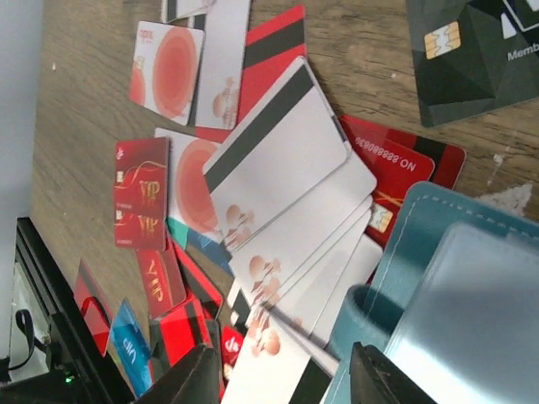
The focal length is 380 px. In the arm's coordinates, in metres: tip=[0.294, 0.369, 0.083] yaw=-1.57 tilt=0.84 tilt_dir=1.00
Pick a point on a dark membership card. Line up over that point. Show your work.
Dark membership card: pixel (501, 48)
Going straight down, the gripper lands at: (363, 335)
Offset right in the picture ≈ 0.034 m
Offset up in the picture ≈ 0.089 m
Picture right, in the arm's axes = (cos(yaw), sin(yaw)) = (cos(-1.57), sin(-1.57)) = (0.001, -1.000)
Picture up, in the arm's axes = (-sin(yaw), cos(yaw)) = (1.000, 0.001)
Move = offset right · picture right + offset up · picture up = 0.034 · (0.001, -1.000) + 0.089 · (1.000, 0.001) = (0.089, -0.034) m
Target = tip + move = (0.294, 0.369) + (0.089, -0.034) = (0.383, 0.335) m
Distance to move = √(0.089² + (-0.034)²) = 0.095 m
Lined up already (within 0.02 m)? 0.095 ≥ 0.02, so no
